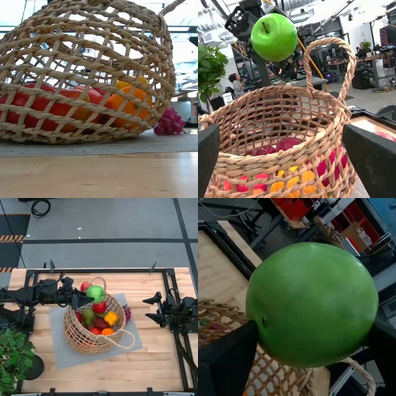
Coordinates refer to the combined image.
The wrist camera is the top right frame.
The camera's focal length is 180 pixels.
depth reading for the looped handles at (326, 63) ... 5714 millimetres
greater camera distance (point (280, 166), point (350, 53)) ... point (350, 53)
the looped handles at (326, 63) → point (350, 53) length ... 5562 millimetres
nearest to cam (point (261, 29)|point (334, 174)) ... point (334, 174)
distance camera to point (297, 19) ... 5411 millimetres
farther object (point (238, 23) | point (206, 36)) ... point (206, 36)
